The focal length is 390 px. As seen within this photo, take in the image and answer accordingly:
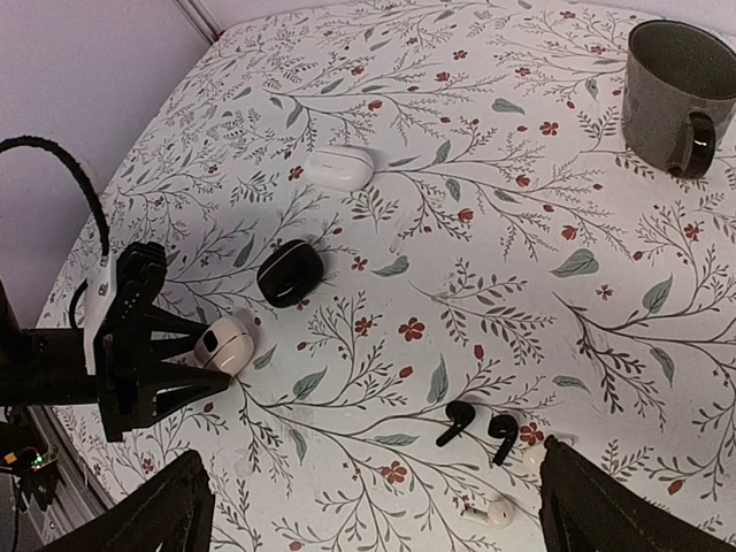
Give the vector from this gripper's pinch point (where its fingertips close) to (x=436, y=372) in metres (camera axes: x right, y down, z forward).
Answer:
(0.042, 0.011, 0.151)

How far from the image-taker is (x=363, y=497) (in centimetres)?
22.5

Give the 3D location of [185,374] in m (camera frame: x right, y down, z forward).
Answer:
(-0.133, 0.073, 0.257)

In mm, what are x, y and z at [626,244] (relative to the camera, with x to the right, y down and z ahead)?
(176, -20, 230)

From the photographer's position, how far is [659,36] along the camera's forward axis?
195 millimetres

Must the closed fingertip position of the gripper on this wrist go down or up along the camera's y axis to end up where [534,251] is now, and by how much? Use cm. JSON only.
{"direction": "up", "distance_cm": 6.7}

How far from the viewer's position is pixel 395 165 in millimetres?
327

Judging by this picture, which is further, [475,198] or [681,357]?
[475,198]

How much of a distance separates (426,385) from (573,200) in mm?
169

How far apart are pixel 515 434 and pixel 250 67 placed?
0.563m

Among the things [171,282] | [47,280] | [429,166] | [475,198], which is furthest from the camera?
[47,280]

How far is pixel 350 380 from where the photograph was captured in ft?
0.862

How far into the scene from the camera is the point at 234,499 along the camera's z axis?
9.92 inches

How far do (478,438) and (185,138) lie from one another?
0.510m

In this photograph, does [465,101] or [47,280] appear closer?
[465,101]

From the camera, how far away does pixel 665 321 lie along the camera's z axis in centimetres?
20.1

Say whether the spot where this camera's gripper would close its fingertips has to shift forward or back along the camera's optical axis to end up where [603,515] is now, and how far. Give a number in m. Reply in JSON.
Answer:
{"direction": "back", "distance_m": 0.031}

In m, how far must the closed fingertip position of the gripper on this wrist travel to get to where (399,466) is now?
0.152

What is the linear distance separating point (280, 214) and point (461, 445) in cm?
24.8

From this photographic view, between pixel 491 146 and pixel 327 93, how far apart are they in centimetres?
20.6

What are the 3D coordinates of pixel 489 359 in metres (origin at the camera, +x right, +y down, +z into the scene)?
(0.075, 0.054, 0.236)

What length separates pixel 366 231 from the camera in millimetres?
308

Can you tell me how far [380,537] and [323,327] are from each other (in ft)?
0.507

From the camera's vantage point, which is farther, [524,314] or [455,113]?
[455,113]

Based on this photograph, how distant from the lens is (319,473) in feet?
0.794

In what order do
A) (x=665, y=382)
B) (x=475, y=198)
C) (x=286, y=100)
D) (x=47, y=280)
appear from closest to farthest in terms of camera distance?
(x=665, y=382) < (x=475, y=198) < (x=286, y=100) < (x=47, y=280)

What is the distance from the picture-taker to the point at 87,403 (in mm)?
221
